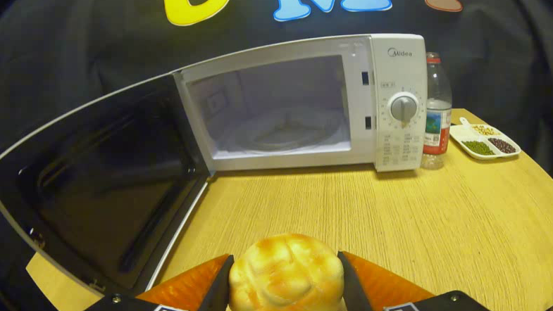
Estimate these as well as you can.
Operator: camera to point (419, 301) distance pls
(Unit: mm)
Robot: 61 mm.
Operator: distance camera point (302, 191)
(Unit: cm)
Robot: 35.2 cm.
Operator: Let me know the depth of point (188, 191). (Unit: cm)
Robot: 35.1 cm.
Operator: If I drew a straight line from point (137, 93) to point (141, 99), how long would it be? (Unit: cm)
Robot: 1.3 cm.
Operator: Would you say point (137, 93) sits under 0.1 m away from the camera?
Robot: No.
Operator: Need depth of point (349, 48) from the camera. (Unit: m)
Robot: 0.263 m.
